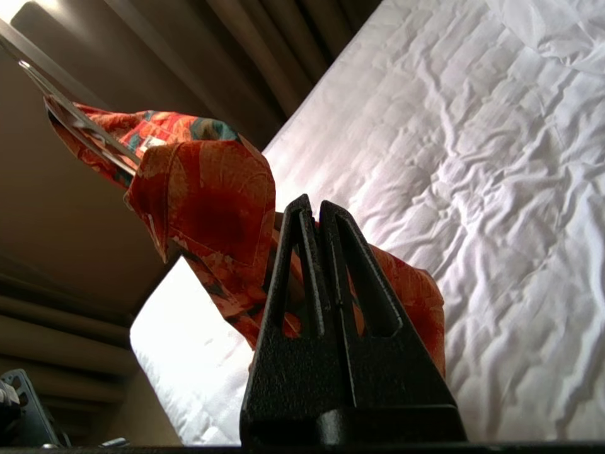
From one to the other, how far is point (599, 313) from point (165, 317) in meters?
0.87

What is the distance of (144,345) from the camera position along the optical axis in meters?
0.98

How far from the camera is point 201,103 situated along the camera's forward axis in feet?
5.91

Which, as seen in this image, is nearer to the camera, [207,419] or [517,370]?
[517,370]

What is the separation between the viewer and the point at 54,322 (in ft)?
4.93

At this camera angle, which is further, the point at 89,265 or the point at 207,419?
the point at 89,265

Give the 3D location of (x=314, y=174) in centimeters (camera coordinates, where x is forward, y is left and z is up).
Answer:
(96.8, -2.6, 12.6)

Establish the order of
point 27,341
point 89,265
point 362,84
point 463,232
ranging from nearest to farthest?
point 463,232 → point 362,84 → point 27,341 → point 89,265

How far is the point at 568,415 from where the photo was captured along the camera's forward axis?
545 mm

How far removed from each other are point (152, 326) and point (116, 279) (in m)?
0.90

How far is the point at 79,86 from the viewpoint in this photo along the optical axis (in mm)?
1484

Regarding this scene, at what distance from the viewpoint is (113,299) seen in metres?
1.79

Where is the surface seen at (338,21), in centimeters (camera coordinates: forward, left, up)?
(173.4, -15.0, 88.3)

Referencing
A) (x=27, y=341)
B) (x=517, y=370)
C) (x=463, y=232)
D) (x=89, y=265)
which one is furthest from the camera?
(x=89, y=265)

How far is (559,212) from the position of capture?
673 millimetres

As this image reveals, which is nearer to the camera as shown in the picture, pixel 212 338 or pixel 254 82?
pixel 212 338

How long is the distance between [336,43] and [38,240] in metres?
1.49

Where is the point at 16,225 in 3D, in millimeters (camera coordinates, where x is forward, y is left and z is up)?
(1450, 1070, 6)

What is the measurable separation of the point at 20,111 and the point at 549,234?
1.61 m

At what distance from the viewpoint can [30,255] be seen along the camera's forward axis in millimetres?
1506

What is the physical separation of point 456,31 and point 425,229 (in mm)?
519

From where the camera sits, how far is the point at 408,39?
102.1 cm

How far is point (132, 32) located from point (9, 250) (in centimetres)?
95.4
